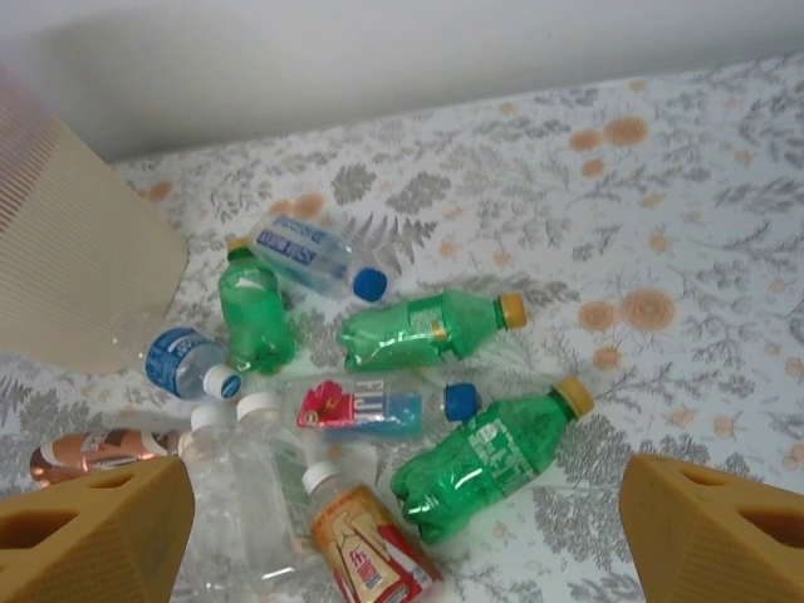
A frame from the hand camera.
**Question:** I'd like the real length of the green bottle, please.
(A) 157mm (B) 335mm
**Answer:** A

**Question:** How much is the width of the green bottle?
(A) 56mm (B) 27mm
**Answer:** A

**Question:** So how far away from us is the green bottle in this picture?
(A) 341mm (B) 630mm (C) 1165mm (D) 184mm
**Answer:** A

